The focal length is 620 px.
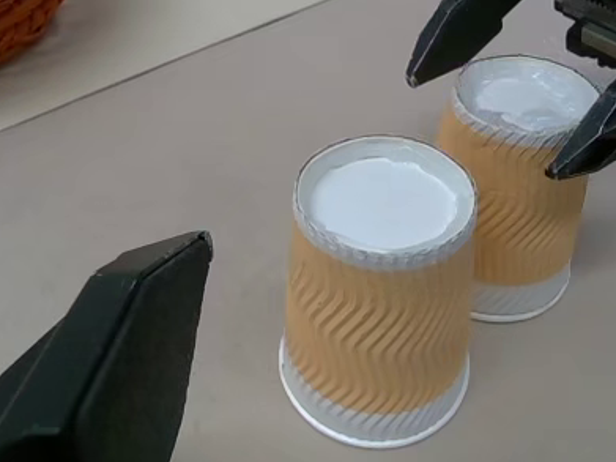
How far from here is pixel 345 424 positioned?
20.9 centimetres

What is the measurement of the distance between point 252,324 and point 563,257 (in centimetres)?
12.2

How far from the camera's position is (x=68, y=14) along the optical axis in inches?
16.56

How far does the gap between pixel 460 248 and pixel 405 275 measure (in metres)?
0.018

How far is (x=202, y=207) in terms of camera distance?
29.1cm

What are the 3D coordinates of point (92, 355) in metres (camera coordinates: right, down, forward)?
(-0.022, 0.013, 0.067)

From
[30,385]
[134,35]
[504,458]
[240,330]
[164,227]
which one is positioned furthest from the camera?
[134,35]

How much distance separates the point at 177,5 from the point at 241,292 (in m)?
0.255

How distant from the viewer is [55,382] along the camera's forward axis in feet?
0.213

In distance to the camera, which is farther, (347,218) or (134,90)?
(134,90)

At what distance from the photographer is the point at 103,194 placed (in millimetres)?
300

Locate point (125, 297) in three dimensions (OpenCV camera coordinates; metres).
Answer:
(-0.021, 0.008, 0.074)

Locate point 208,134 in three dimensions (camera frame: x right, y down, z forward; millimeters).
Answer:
(-51, -50, 329)

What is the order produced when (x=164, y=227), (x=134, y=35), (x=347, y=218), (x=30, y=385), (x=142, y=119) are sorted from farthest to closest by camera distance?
1. (x=134, y=35)
2. (x=142, y=119)
3. (x=164, y=227)
4. (x=347, y=218)
5. (x=30, y=385)

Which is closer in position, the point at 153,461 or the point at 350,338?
the point at 153,461

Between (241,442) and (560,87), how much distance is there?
0.161 metres

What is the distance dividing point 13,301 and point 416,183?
0.560 feet

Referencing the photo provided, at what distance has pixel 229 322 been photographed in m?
0.247

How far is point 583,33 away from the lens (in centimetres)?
23.7

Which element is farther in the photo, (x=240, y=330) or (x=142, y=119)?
(x=142, y=119)

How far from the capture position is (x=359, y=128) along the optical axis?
1.079ft

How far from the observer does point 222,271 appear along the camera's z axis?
265 mm

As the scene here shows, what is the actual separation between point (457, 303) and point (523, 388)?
0.063m
